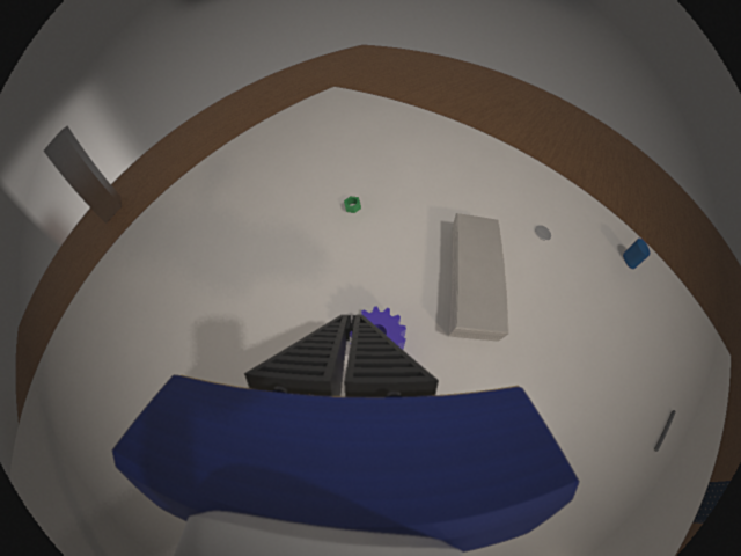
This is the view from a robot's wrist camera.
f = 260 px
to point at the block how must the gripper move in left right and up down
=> Right: 93 millimeters / up: 6 millimeters.
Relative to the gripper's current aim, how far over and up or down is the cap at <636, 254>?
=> Right: 321 millimeters / up: 34 millimeters.
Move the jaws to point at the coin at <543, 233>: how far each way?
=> Right: 194 millimeters / up: 39 millimeters.
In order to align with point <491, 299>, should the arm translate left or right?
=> Right.
